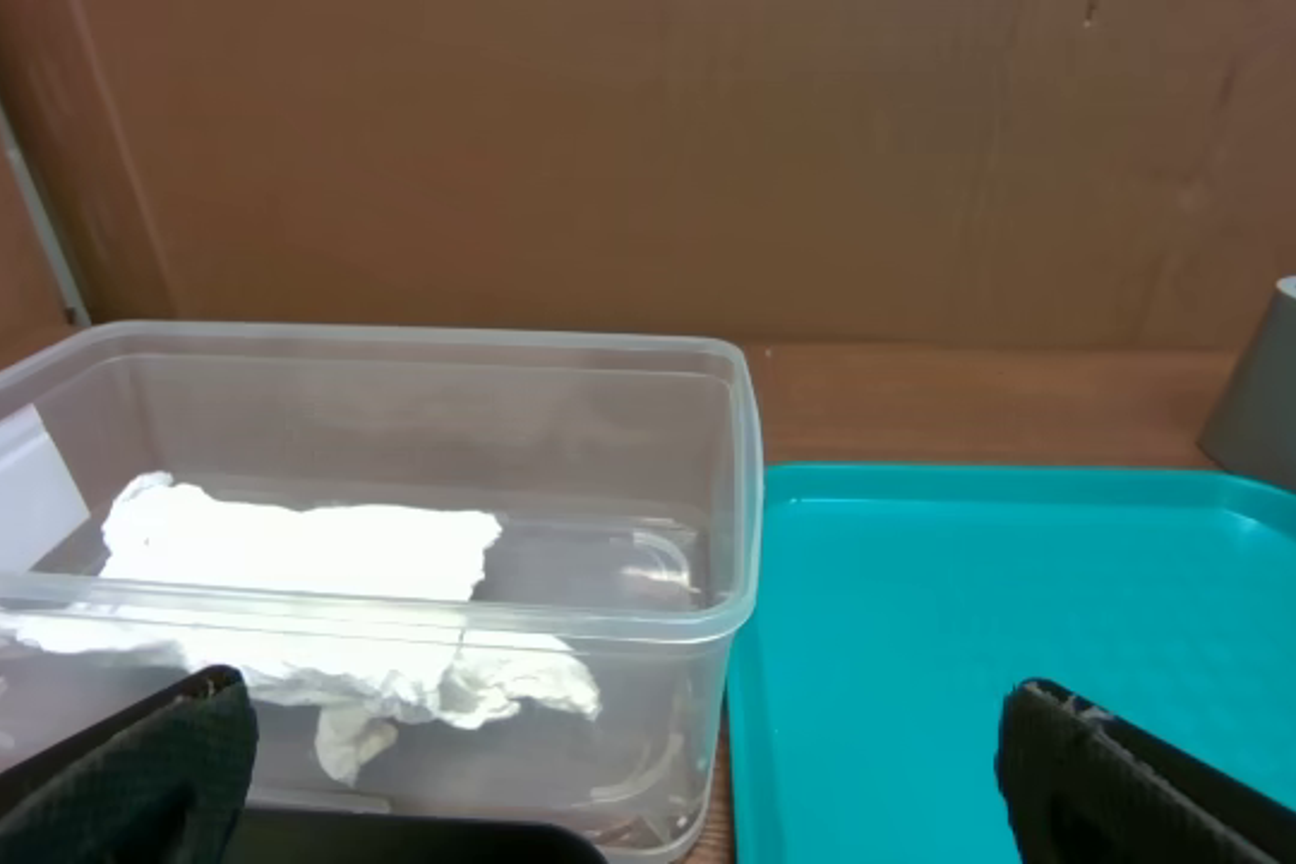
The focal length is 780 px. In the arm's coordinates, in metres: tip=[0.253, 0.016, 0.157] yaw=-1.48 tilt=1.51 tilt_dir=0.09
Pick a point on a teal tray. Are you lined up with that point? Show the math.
Teal tray: pixel (1174, 589)
Spot straight below the gripper: below the image
Error right in the image ≈ 0.249 m
Error up in the image ≈ 0.205 m
Image right, in the arm's axes = (cos(yaw), sin(yaw)) = (cos(-1.48), sin(-1.48)) = (0.091, -0.996)
Image up, in the arm's axes = (-sin(yaw), cos(yaw)) = (0.996, 0.091)
Move = error right * image right + error up * image up = 0.249 * (0.091, -0.996) + 0.205 * (0.996, 0.091) = (0.227, -0.229) m
Target = tip + move = (0.253, 0.016) + (0.227, -0.229) = (0.480, -0.213) m
Length of the move = sqrt(0.227^2 + (-0.229)^2) = 0.322 m
Lined up (within 0.02 m)? 0.322 >= 0.02, so no
